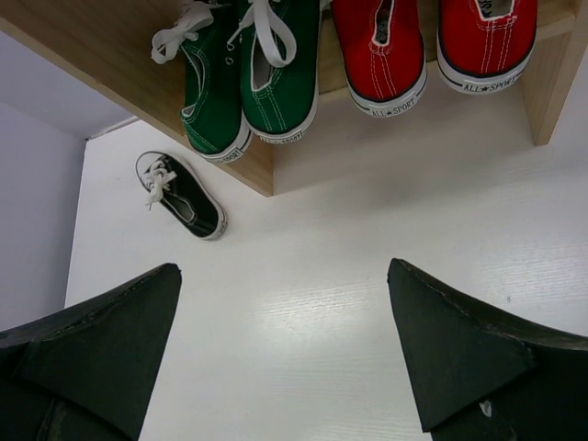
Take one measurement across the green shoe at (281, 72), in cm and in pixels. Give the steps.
Physical span ≈ 6.3 cm
Edge pixels: (241, 72), (316, 72)
Span in pixels = 316 − 241 = 75 px
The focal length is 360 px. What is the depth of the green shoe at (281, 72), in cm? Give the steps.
Depth = focal length × physical span ÷ span in pixels = 360 × 6.3 ÷ 75 = 30.2 cm
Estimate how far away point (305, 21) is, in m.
0.305
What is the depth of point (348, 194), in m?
0.536
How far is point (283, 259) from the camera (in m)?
0.556
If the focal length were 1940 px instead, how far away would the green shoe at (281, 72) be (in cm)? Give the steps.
Depth = focal length × physical span ÷ span in pixels = 1940 × 6.3 ÷ 75 = 163.0 cm
